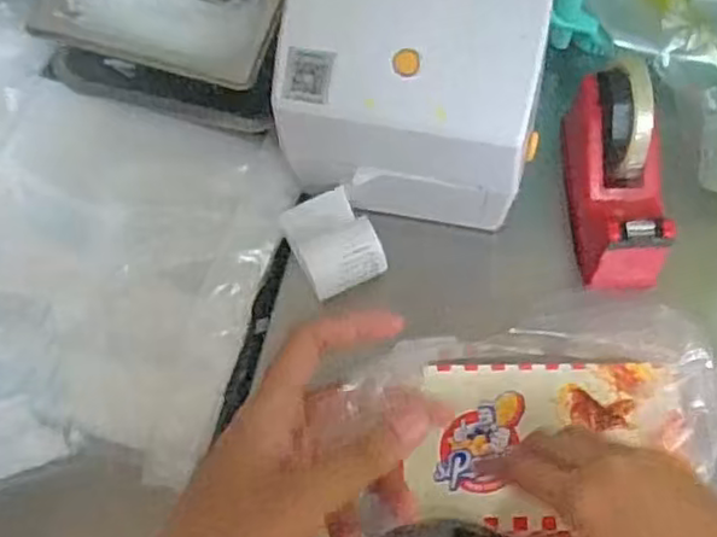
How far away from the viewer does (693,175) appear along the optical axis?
62.2 centimetres

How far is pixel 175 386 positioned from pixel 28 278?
0.14 metres

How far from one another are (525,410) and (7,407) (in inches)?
14.36

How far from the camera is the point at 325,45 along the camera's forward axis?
1.718 ft

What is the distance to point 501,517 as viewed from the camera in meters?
0.44

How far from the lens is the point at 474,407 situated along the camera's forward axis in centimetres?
47.3

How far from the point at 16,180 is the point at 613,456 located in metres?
0.50

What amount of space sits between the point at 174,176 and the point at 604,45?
36.2 cm

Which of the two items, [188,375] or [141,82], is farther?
[141,82]

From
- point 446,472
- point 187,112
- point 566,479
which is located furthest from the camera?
point 187,112

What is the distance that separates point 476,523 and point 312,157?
0.28 metres

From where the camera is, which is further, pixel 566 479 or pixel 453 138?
pixel 453 138

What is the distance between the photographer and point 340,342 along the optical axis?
337mm

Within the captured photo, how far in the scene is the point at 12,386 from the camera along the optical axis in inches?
23.19

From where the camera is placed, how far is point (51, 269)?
2.051 ft

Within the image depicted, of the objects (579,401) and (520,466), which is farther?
(579,401)

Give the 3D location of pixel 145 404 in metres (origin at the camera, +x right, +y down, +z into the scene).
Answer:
(-0.148, 0.097, 0.575)

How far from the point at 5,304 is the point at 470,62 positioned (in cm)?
37.4

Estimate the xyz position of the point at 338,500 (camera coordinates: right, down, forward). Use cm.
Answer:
(-0.7, 8.8, 30.1)

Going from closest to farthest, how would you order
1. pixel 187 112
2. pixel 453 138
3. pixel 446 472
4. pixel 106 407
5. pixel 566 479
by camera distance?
pixel 566 479, pixel 446 472, pixel 453 138, pixel 106 407, pixel 187 112

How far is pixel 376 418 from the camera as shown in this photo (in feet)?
1.03

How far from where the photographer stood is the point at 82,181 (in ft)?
2.13

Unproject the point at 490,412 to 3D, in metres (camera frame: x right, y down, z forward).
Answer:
(0.080, 0.087, 0.469)
